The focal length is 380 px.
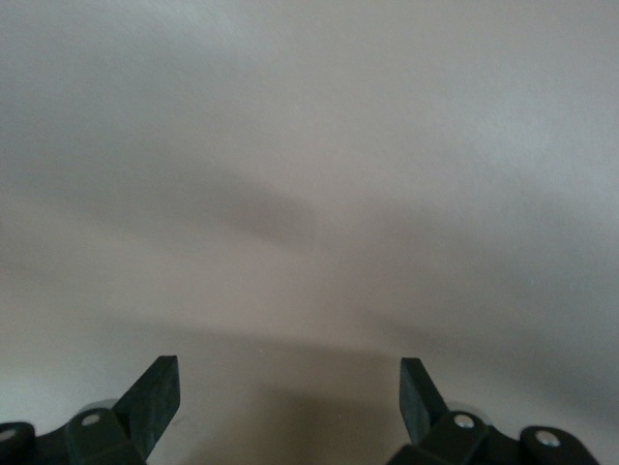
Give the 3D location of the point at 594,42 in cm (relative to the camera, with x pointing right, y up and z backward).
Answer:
(17.9, 12.4, -23.7)

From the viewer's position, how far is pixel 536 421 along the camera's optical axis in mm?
329

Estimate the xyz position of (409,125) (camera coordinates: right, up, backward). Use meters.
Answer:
(0.068, 0.078, -0.263)

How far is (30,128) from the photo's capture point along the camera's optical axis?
0.29 meters

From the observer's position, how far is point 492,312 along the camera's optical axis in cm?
30.0

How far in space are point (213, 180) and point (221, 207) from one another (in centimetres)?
2.2

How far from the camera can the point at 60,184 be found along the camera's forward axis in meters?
0.30

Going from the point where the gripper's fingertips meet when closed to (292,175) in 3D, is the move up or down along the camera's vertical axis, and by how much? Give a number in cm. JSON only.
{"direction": "up", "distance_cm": 10.8}

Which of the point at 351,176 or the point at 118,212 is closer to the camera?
the point at 351,176

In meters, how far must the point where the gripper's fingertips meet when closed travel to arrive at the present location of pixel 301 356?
0.17

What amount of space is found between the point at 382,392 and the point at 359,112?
0.784 ft

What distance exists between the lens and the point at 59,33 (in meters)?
0.27

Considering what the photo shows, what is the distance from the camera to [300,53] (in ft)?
0.84

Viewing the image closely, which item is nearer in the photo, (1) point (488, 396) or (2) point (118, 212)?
(2) point (118, 212)

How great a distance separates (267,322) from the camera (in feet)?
1.06

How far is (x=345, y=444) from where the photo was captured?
356 millimetres

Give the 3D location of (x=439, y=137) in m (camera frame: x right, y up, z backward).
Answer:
(0.090, 0.070, -0.264)

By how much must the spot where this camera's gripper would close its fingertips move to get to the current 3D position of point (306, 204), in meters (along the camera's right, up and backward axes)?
(0.005, 0.086, -0.123)

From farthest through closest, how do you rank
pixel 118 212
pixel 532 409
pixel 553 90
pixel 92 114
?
pixel 532 409 → pixel 118 212 → pixel 92 114 → pixel 553 90

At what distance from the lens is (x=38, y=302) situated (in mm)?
339

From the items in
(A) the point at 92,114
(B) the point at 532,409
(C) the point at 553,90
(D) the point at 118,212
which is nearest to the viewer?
(C) the point at 553,90

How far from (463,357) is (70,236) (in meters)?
0.35

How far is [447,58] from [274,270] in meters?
0.20

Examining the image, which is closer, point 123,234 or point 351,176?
point 351,176

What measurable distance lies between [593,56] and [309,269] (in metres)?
0.24

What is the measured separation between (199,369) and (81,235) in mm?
156

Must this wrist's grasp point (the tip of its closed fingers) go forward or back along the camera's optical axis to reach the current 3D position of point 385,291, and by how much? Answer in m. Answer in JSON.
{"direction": "forward", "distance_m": 0.139}
